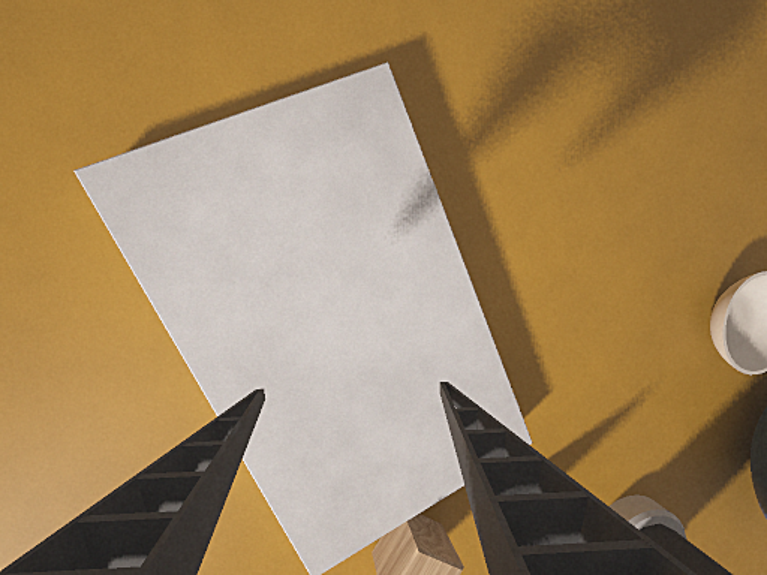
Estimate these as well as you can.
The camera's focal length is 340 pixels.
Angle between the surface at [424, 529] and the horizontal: 90°
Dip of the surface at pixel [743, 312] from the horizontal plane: 1°
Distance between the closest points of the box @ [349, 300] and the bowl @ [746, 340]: 181 millimeters
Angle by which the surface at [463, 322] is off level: 0°
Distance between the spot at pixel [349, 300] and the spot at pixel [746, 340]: 360 millimeters
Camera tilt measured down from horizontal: 75°
